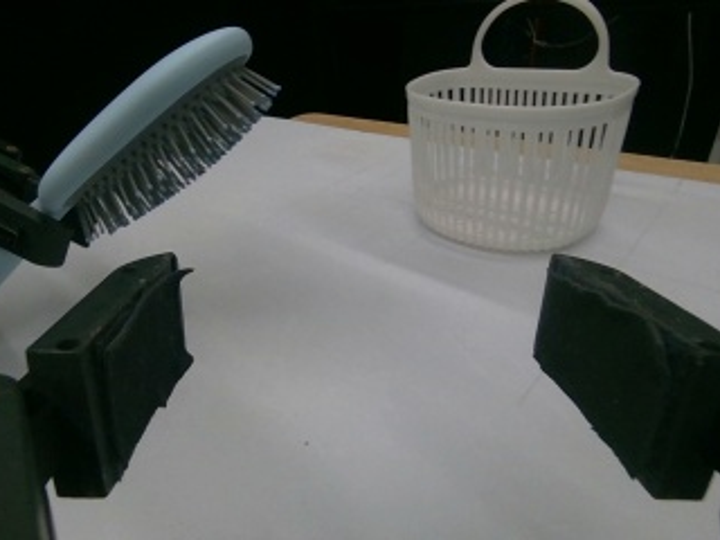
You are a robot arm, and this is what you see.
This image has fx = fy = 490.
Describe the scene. A white slotted plastic basket with a handle stands on a white-covered table against a dark background. On the left, a dark gripper holds a light blue hairbrush with its bristles facing down. Two dark gripper fingers frame the foreground.
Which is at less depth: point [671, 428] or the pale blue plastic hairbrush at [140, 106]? point [671, 428]
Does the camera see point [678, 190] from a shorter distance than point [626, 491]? nope
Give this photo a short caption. Robot gripper holding a hairbrush near a white basket
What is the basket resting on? The basket is on a table with a white covering.
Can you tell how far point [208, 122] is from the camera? roughly 8.0 inches
